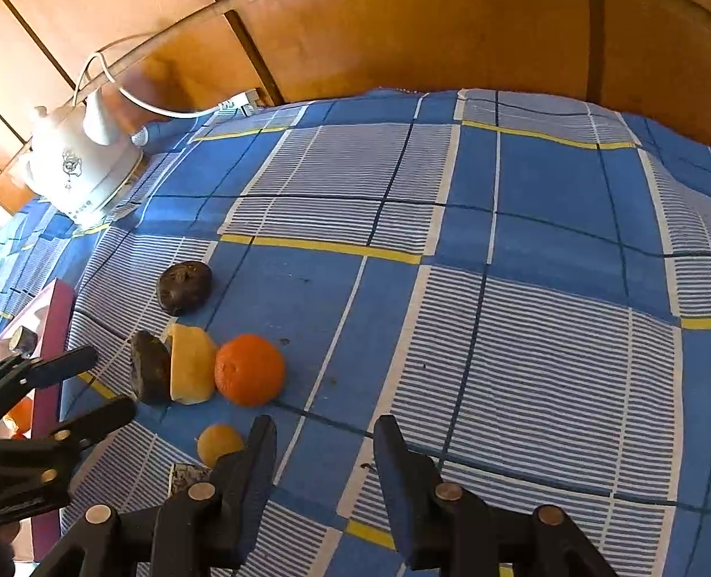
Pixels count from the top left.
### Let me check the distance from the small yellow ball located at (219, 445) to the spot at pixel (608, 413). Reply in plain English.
The distance is about 0.206 m.

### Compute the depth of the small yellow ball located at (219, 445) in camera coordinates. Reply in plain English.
Roughly 0.159 m from the viewpoint.

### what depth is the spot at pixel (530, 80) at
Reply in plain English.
0.294 m.

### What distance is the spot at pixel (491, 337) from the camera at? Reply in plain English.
0.179 m.

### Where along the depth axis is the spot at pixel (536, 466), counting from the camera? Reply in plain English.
Roughly 0.135 m.

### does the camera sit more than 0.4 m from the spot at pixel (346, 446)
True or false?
False

